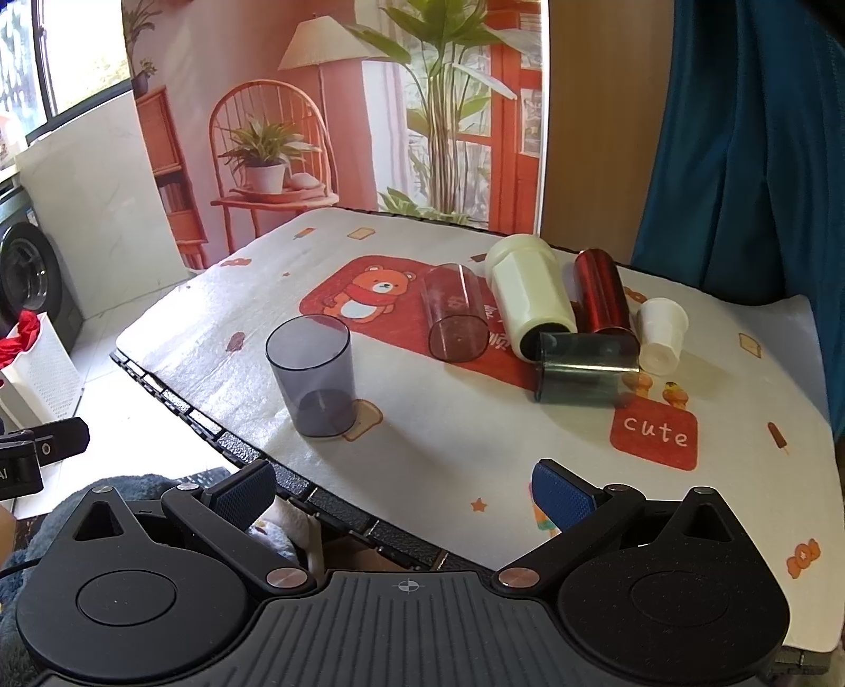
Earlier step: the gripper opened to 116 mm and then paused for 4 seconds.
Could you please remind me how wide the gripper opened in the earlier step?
116 mm

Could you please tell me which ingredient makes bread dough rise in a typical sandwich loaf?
Yeast

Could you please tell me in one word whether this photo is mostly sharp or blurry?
Sharp

How long is the grey cup seen at x=312, y=377, as best you can tell? I need it in cm.
10.5

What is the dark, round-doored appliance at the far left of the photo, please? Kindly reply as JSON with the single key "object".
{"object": "washing machine"}

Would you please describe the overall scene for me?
A black two-fingered gripper is held open in front of a table with a pale, cartoon-printed cover. Several cups and other rounded containers are on the table, some upright and some lying on their sides. Behind it are a backdrop picturing a room with plants and a chair, and a teal curtain.

